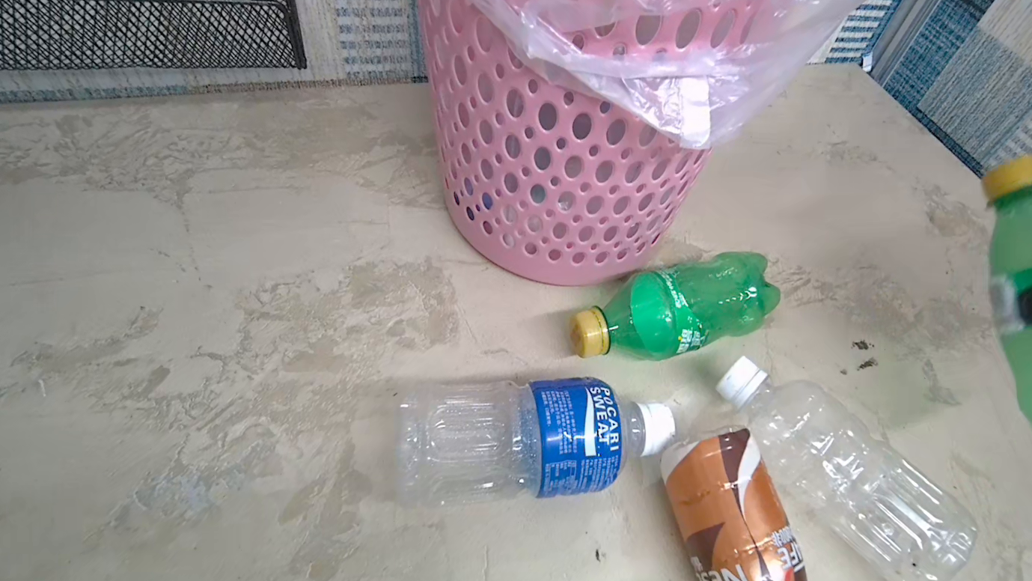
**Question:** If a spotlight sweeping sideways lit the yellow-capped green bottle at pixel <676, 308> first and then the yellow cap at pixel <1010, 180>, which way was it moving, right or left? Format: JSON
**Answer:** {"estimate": "right"}

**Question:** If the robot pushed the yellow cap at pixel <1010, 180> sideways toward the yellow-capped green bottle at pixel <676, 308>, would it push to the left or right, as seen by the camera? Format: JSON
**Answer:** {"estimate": "left"}

